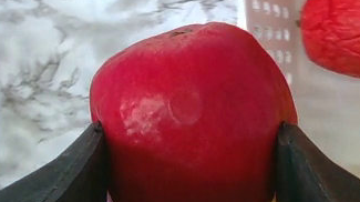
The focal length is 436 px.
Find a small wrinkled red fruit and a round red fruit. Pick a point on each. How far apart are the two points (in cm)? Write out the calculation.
Small wrinkled red fruit: pixel (358, 22), depth ~ 23.5 cm
Round red fruit: pixel (192, 130), depth ~ 12.1 cm
Difference across the image ~ 9.4 cm
Depth difference = 23.5 - 12.1 = 11.4 cm
Total distance = sqrt(difference across the image**2 + depth difference**2) = sqrt(9.4**2 + 11.4**2) = 14.8 cm
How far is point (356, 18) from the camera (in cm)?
23.5
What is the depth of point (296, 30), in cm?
31.0
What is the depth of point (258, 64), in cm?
13.7
